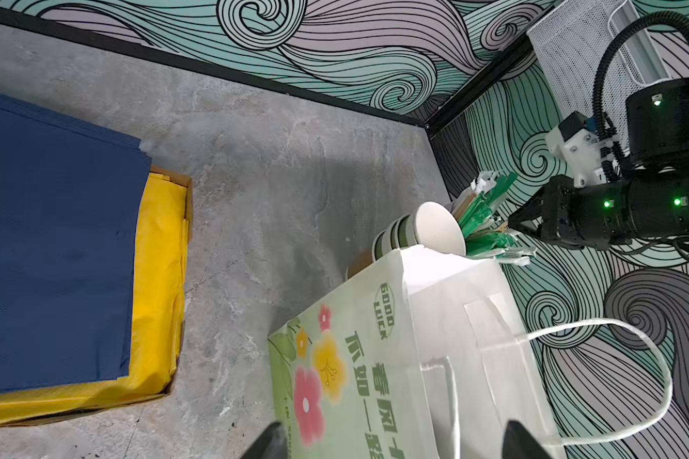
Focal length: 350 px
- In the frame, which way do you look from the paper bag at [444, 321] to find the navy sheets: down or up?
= up
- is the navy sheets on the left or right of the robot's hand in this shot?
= left
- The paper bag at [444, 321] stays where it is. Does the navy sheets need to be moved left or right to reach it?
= right
